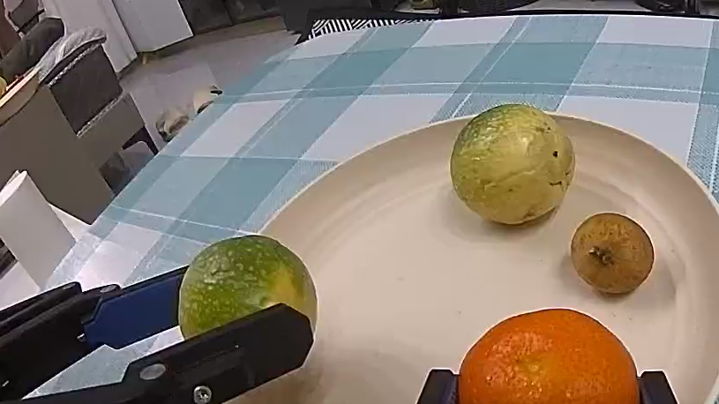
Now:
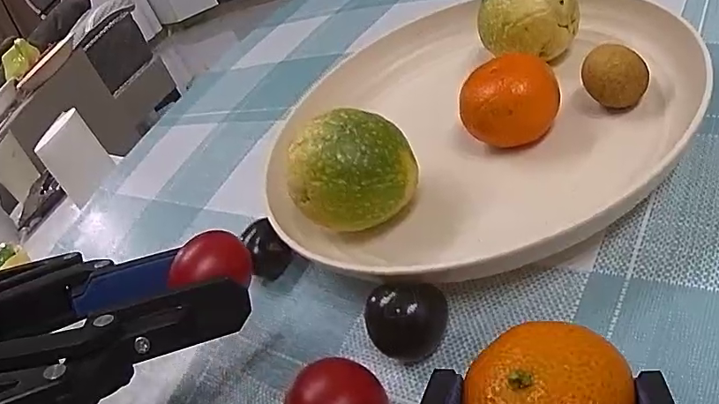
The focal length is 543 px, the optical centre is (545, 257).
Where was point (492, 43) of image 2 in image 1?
[469, 200]
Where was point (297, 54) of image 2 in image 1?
[252, 149]
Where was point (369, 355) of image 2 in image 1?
out of view
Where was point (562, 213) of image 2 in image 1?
out of view
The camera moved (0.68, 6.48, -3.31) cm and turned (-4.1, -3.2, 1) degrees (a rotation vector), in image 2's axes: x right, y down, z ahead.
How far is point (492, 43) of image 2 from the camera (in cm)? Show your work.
In image 1: (469, 200)
Lens distortion: too large to triangulate
Depth by eye ≈ 24.6 cm
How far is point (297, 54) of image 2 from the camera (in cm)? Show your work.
In image 1: (252, 149)
Lens distortion: too large to triangulate
Depth by eye ≈ 38.1 cm
